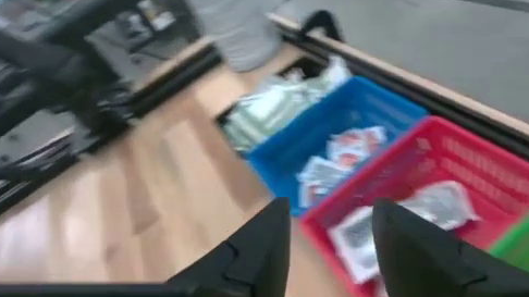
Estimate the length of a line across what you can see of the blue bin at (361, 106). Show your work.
Real size: about 15.3 cm
Opposite edges: (269, 189), (390, 91)
Size in the image = sqrt((390 - 269)^2 + (189 - 91)^2) = 156 px
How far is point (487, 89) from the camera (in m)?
1.526
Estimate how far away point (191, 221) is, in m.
0.423
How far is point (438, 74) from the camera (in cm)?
171.3
